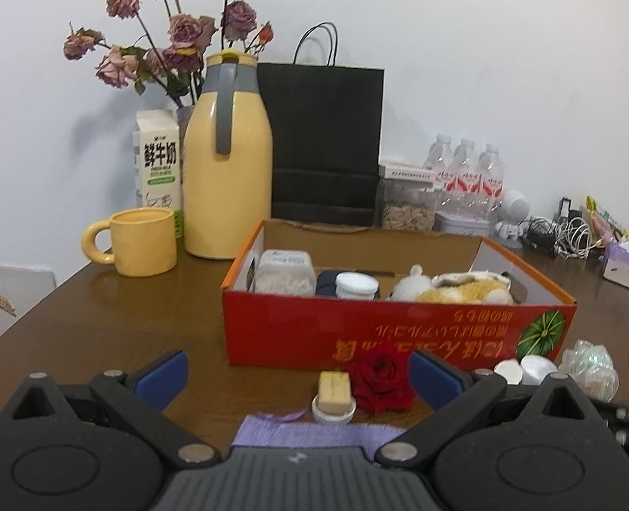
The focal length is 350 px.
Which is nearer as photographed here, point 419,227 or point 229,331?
point 229,331

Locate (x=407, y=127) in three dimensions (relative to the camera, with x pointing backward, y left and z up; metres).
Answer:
(-0.700, -0.204, 0.279)

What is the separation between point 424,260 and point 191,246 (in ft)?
1.131

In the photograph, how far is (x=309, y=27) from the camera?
61.9 centimetres

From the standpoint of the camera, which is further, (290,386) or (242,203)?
(242,203)

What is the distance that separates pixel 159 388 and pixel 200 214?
0.405 meters

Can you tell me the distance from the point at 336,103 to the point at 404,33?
0.894ft

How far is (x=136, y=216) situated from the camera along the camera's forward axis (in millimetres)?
467

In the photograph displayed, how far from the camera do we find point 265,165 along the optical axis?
1.643 ft

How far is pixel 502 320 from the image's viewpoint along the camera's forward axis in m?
0.259

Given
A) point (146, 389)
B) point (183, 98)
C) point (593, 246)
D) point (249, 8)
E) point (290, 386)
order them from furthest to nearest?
point (593, 246)
point (183, 98)
point (249, 8)
point (290, 386)
point (146, 389)

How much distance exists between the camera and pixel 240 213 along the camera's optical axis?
1.601 ft

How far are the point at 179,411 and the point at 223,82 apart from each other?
1.233 feet

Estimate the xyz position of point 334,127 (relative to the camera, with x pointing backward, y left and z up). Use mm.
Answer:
(-591, -38, 229)

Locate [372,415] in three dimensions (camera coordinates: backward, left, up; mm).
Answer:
(-225, -42, -113)

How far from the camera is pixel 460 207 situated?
2.308 feet

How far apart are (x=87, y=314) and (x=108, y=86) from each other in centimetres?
59.6

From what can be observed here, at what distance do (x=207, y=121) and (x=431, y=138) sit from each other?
0.494m

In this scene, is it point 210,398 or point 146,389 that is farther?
point 210,398

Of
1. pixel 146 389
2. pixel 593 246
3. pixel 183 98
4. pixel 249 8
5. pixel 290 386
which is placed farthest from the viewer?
pixel 593 246

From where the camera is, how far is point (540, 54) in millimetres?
635

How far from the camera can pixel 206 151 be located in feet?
1.474

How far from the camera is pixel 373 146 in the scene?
0.596 metres
